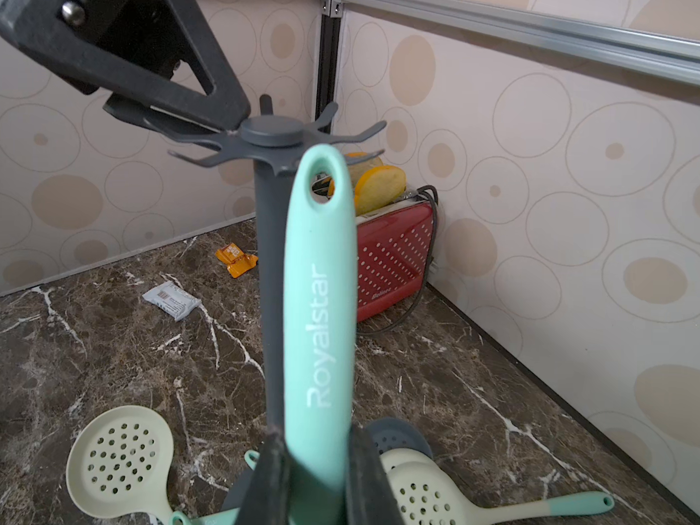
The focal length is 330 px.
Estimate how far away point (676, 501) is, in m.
0.440
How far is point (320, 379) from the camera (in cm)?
8.6
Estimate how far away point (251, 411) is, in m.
0.460
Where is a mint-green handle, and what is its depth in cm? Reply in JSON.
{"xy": [321, 279], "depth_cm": 9.0}
